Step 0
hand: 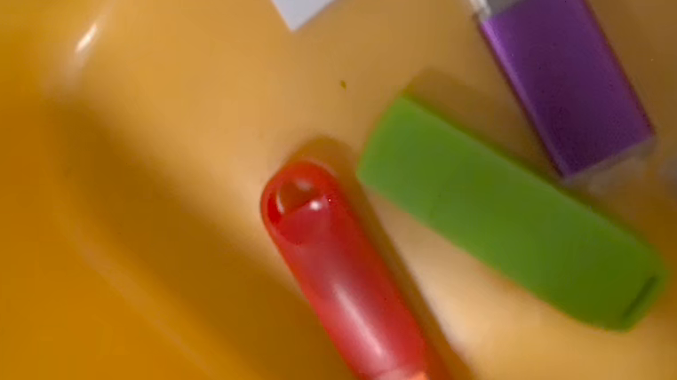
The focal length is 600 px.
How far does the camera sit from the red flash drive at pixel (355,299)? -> 4.9 inches
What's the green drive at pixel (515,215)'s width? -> 0.8 inches
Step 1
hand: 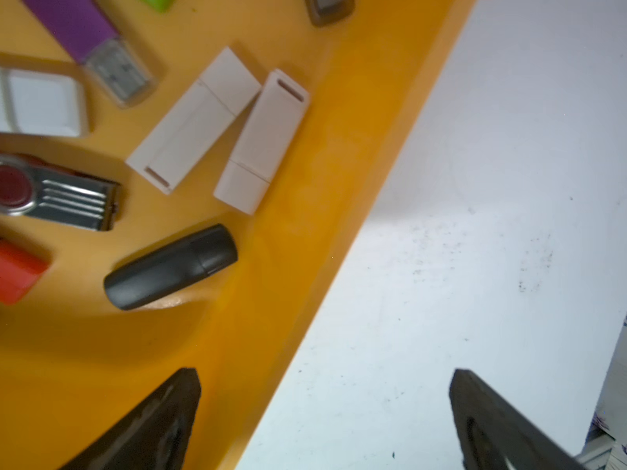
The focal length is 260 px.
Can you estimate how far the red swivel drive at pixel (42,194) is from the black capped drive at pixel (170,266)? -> 1.9 inches
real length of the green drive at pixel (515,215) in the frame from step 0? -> 2.3 inches
